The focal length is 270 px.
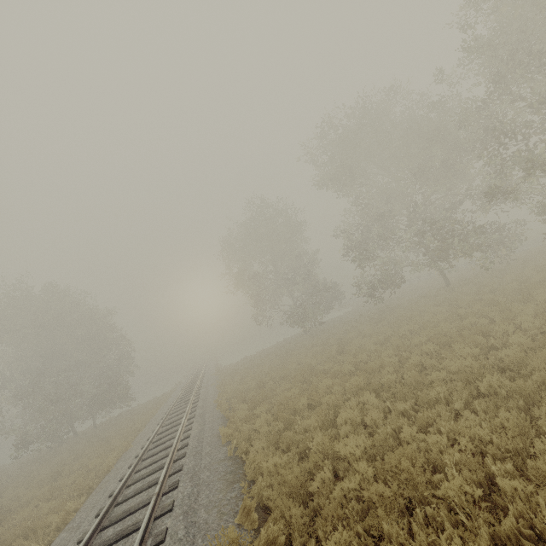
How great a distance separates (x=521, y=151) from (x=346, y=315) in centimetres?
2593

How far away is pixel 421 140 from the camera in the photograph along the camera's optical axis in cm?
2044

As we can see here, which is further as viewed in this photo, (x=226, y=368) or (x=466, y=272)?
(x=226, y=368)

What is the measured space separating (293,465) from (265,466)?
0.71 m

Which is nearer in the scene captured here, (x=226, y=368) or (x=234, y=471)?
(x=234, y=471)

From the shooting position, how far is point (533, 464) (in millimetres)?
4262

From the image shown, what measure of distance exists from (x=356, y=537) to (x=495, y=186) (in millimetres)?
16170

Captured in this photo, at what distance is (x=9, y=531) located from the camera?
9758mm

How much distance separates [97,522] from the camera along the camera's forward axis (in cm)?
695

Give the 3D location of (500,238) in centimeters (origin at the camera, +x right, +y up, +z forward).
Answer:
(1718, 261, 2062)

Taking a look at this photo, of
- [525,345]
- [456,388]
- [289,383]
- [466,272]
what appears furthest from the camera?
[466,272]

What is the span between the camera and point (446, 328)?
11.9m

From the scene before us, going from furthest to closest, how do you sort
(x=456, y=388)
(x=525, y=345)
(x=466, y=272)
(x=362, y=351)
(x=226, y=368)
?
1. (x=226, y=368)
2. (x=466, y=272)
3. (x=362, y=351)
4. (x=525, y=345)
5. (x=456, y=388)

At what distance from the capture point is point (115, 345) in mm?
30188

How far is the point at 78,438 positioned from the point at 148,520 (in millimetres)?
29098

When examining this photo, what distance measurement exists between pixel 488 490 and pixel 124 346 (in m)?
33.9

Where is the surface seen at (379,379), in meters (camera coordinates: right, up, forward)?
(3.96, -3.96, 10.18)

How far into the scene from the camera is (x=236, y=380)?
22391 millimetres

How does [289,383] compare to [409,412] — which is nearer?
[409,412]

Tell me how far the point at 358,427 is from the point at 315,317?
20992 millimetres

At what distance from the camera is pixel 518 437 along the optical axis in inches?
179

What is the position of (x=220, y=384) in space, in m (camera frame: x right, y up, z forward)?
(-4.41, -9.36, 22.95)
